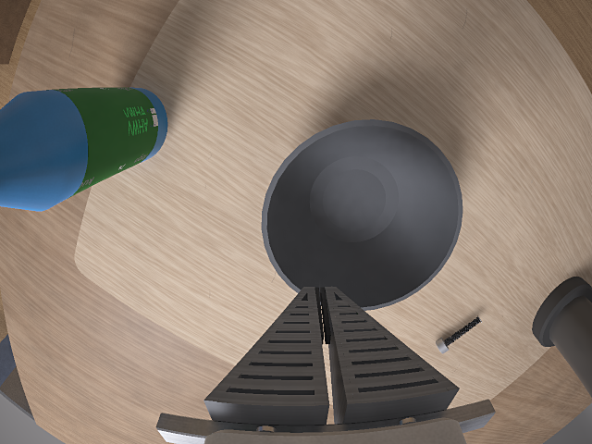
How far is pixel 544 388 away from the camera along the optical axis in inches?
12.26

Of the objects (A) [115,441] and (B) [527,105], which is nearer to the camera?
(B) [527,105]

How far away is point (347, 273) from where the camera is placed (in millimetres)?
199

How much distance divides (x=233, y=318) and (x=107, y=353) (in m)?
0.19

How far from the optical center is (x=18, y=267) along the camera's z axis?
0.24m

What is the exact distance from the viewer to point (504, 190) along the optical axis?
195mm

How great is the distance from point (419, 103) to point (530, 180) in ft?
0.39

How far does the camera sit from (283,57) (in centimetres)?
16.7

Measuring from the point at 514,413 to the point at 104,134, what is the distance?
622 mm

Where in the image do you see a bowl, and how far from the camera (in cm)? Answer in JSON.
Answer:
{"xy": [363, 213], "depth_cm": 20.2}

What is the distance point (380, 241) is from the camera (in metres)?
0.20

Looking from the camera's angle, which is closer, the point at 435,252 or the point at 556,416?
the point at 435,252

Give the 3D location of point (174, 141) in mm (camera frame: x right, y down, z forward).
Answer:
(-83, -55, 189)

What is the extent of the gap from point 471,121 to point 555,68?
10.3cm

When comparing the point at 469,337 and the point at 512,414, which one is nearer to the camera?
the point at 469,337

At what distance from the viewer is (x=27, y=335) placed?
290 millimetres

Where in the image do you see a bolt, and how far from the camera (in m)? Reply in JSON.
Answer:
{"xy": [453, 337], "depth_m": 0.241}

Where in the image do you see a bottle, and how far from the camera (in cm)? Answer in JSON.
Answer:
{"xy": [74, 141], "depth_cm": 9.5}

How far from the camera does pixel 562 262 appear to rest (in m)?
0.22

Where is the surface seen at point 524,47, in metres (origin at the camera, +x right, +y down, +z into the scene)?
(0.172, -0.131, 0.151)
